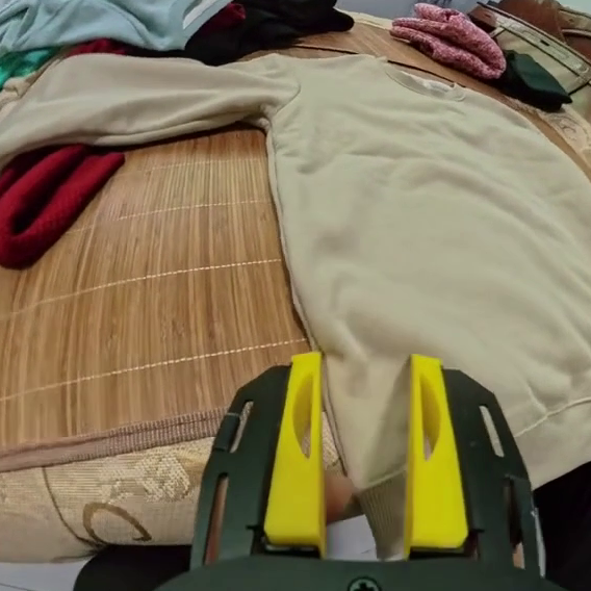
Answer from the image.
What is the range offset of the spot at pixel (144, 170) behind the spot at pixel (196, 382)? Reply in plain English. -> The depth gap between the spot at pixel (196, 382) and the farther spot at pixel (144, 170) is 5.0 inches.
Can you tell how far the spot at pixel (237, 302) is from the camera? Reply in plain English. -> From where the picture was taken, the spot at pixel (237, 302) is about 9.5 inches away.
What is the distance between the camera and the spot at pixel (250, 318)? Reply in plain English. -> Looking through the camera, the spot at pixel (250, 318) is about 9.3 inches away.
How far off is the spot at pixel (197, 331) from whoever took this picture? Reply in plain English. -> From the lens, the spot at pixel (197, 331) is about 8.9 inches away.
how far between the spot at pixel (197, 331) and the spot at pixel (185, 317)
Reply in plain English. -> In the real scene, the spot at pixel (197, 331) and the spot at pixel (185, 317) are separated by 0.6 inches, point to point.
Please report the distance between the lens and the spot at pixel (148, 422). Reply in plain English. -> The spot at pixel (148, 422) sits 7.3 inches from the camera.
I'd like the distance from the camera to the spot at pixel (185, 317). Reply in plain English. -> Relative to the camera, the spot at pixel (185, 317) sits at a depth of 9.1 inches.
